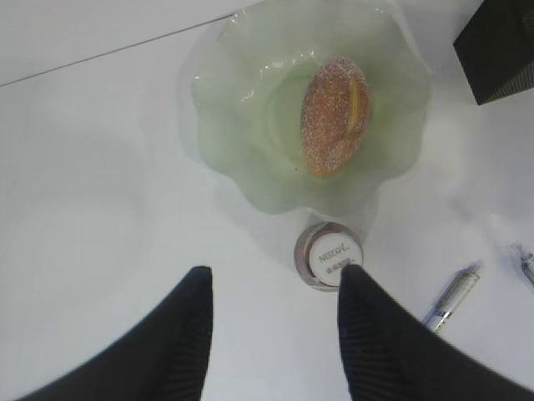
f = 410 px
Operator: Give the distance from the end effector fingertips to the pen holder at <494, 46>.
Robot: 34.4 cm
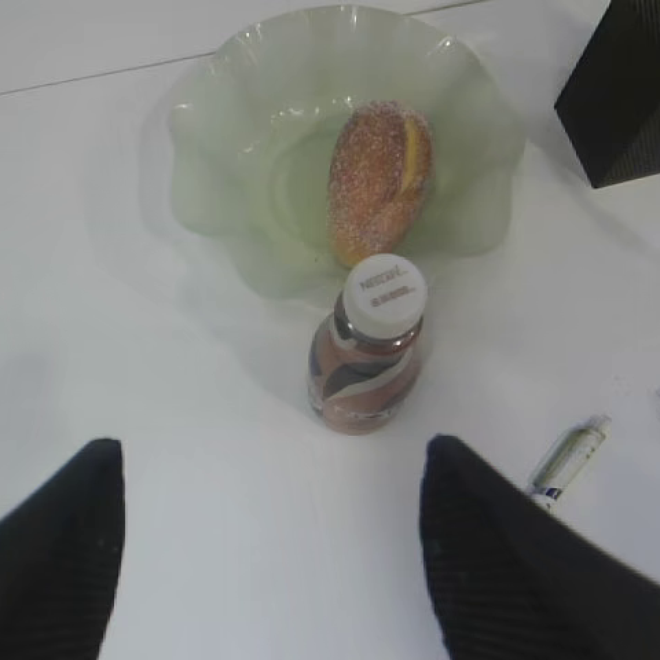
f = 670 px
Operator: Give the distance from the end effector fingertips to the pen at <572, 450>.
Robot: 32.5 cm
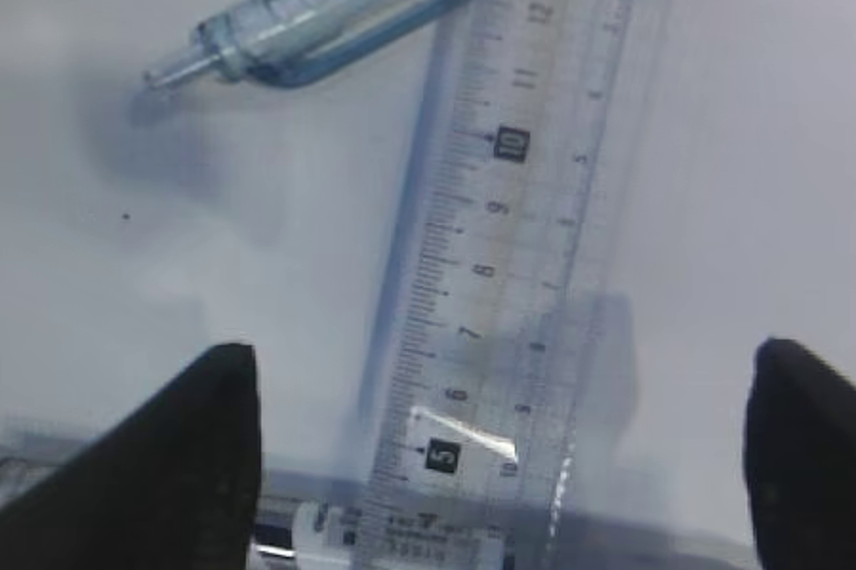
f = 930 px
Operator: Give the distance from the end effector fingertips to the ruler at <536, 88>.
Robot: 4.8 cm
